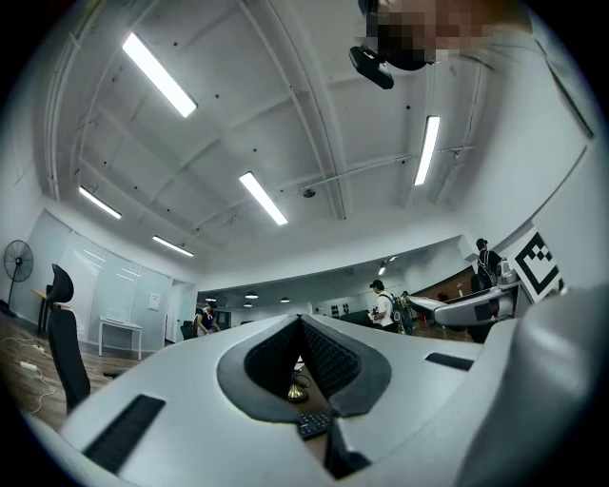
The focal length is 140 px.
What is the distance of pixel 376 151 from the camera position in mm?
2224

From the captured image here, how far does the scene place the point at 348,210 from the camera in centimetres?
346.2

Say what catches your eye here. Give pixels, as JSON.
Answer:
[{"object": "keyboard", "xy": [310, 424]}]

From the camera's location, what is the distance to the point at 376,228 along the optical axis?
130.69 inches

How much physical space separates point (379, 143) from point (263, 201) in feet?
7.517

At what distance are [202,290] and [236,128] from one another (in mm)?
5209

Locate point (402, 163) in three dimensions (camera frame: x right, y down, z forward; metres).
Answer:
(2.047, -1.648, 2.345)

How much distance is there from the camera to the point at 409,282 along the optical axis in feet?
15.633

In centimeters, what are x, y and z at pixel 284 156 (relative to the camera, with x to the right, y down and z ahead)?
(-32.2, -160.5, 238.4)

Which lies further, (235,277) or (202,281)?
(202,281)

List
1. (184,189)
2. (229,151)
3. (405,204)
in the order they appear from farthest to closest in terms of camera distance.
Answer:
(405,204) > (184,189) > (229,151)

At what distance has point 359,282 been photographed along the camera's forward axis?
5130mm

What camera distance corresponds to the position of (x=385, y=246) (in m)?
3.062

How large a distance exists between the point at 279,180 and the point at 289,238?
1.710 meters

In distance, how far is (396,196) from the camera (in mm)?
3194

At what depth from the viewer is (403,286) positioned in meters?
4.793

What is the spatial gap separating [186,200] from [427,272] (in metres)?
8.421

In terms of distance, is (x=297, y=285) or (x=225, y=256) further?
(x=297, y=285)
